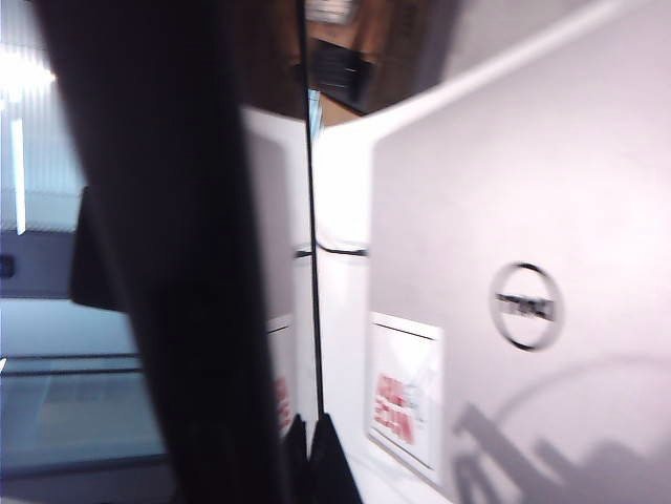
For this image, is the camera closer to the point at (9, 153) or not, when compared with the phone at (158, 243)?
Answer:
no
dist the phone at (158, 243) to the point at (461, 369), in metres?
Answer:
0.235 m
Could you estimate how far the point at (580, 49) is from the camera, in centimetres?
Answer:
19.7 cm
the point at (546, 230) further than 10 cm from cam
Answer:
yes
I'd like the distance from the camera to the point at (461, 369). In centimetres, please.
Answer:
26.4 cm
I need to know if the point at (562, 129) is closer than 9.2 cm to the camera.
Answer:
no
